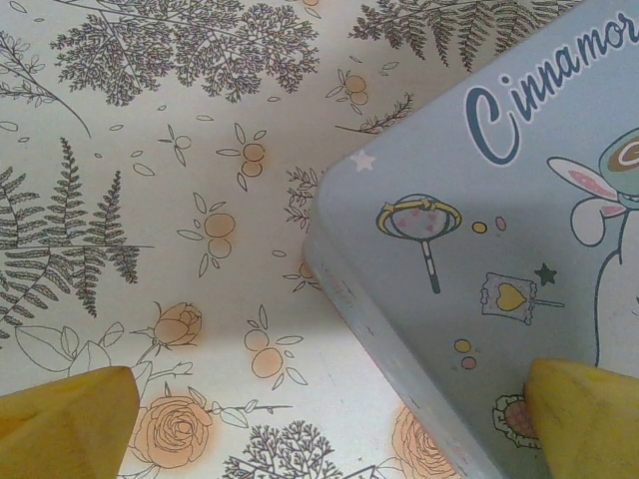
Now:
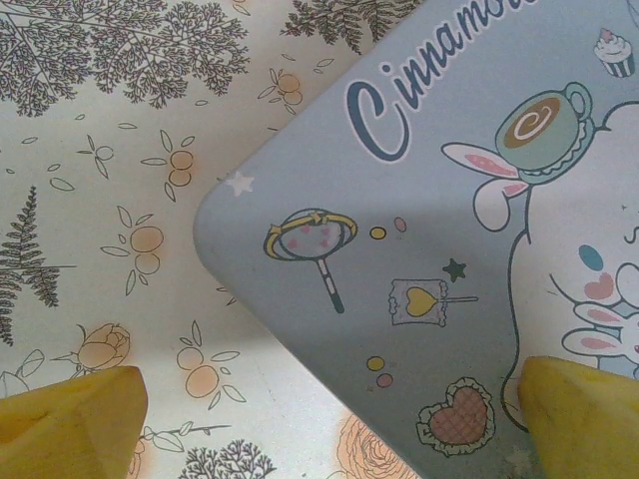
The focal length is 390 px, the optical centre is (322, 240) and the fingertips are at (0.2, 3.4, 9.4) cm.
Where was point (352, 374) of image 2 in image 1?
[441, 352]
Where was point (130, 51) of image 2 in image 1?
[209, 48]
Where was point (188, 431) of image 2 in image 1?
[252, 409]
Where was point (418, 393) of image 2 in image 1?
[498, 381]
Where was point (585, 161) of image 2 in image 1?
out of view
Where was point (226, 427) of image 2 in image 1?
[288, 408]
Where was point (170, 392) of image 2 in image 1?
[237, 371]
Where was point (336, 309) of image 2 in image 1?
[433, 289]
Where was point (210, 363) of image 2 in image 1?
[275, 346]
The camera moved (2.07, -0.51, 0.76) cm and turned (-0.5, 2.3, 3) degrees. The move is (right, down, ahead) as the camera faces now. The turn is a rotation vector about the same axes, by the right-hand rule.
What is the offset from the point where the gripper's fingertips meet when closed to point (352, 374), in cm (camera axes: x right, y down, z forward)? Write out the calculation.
In image 1: (441, 352)
Lens distortion: small
Corrected for the turn = (441, 352) rotated by (0.5, -2.3, -3) degrees = (429, 341)
Disparity in x = 429 - 352 = 77 px
Pixels from centre = 429 - 322 = 107 px
Depth = (focal length * move right - pixels from centre * move ahead) / disparity = (390 * 2.07 - 107 * 0.76) / 77 = (807.3 - 81.32) / 77 = 725.98 / 77 = 9.4 cm
Right of the camera = (x - centre x) * depth / focal length = (352 - 322) * 9.4 / 390 = 0.7 cm
Down from the camera = (y - centre y) * depth / focal length = (374 - 240) * 9.4 / 390 = 3.2 cm
Offset = (right, down, depth) - fingertips = (0.7, 3.2, 9.4) - (0.2, 3.4, 9.4) = (0.5, -0.2, 0.0) cm
Between the fingers? yes
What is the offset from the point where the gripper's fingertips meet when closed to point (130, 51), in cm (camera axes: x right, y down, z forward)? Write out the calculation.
In image 1: (209, 48)
Lens distortion: small
Corrected for the turn = (209, 48) rotated by (0.5, -2.3, -3) degrees = (181, 48)
Disparity in x = 181 - 130 = 51 px
Pixels from centre = 181 - 322 = -141 px
Depth = (focal length * move right - pixels from centre * move ahead) / disparity = (390 * 2.07 - (-141) * 0.76) / 51 = (807.3 - (-107.16)) / 51 = 914.46 / 51 = 17.9 cm
Right of the camera ≈ -9.0 cm
Down from the camera ≈ -8.8 cm
Offset = (right, down, depth) - fingertips = (-9.0, -8.8, 17.9) - (0.2, 3.4, 9.4) = (-9.2, -12.2, 8.5) cm
Between the fingers? no
